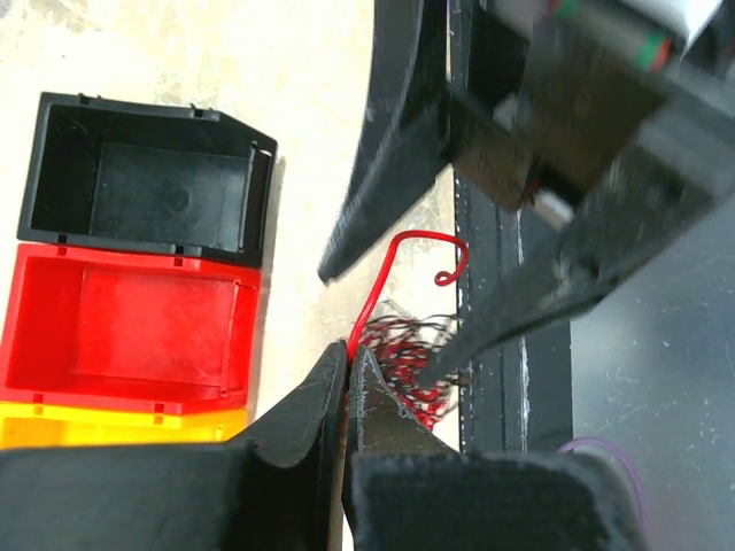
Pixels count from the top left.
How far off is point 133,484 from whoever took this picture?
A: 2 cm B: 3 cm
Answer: B: 3 cm
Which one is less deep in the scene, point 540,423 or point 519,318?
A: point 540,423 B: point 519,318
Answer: B: point 519,318
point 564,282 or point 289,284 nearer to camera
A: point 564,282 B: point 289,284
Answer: A: point 564,282
